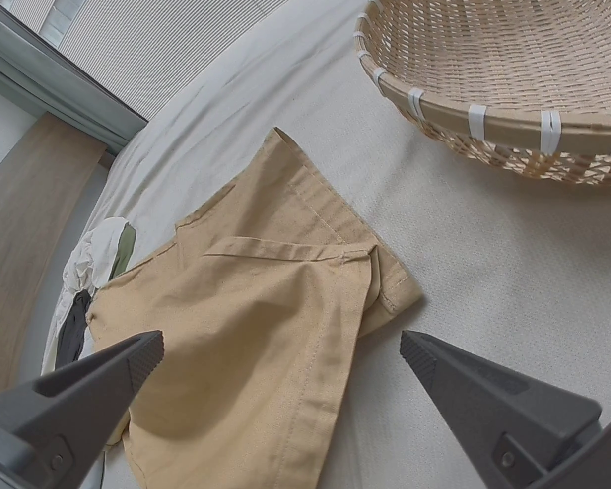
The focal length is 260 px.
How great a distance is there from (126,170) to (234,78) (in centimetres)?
58.5

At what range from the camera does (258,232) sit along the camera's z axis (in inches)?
9.75

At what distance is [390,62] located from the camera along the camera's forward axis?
179 millimetres

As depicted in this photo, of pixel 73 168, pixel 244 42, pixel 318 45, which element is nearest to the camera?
pixel 318 45

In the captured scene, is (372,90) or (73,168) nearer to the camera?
(372,90)

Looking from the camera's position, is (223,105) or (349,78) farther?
(223,105)

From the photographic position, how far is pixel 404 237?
170mm

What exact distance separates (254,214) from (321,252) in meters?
0.093

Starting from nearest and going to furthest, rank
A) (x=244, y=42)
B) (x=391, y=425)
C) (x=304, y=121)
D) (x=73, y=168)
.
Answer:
(x=391, y=425)
(x=304, y=121)
(x=244, y=42)
(x=73, y=168)

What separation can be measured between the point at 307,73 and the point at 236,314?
0.345 metres

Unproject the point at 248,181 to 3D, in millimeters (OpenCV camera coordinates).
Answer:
(-59, -65, 258)

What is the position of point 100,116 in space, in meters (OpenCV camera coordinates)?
(-1.001, -0.598, 0.915)

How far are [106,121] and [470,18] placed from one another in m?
1.438

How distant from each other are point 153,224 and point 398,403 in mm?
464

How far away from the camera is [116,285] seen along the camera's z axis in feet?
1.242

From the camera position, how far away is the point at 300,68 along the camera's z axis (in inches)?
13.75

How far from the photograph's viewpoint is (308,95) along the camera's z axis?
0.999 feet

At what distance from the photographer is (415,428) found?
0.125 m

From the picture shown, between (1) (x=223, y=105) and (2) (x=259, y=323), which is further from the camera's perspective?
(1) (x=223, y=105)

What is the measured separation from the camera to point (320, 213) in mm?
217

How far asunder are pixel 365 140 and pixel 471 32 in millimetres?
161

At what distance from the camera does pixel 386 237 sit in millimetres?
178

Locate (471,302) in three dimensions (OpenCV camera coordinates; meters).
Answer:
(0.093, 0.034, 0.132)
